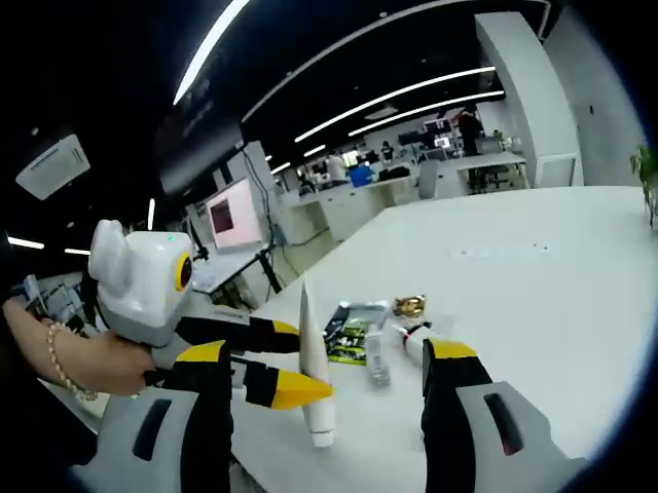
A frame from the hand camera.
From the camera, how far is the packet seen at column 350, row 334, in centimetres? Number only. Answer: 37.0
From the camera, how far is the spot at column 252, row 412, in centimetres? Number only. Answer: 25.8
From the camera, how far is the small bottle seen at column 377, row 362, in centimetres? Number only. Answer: 25.9
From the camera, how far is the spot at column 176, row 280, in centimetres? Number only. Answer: 11.4
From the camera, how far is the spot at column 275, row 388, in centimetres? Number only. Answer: 12.2
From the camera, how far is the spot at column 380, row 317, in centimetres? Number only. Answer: 38.4
